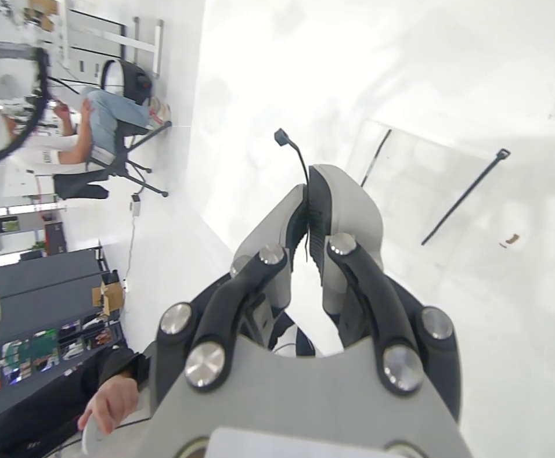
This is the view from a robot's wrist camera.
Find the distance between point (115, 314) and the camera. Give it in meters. 4.91 m
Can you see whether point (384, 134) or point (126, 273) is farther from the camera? point (126, 273)
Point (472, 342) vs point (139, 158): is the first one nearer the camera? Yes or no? yes
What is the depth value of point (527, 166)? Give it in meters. 0.14 m
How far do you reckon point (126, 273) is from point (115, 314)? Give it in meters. 0.97 m
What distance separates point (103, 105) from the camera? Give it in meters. 2.04 m
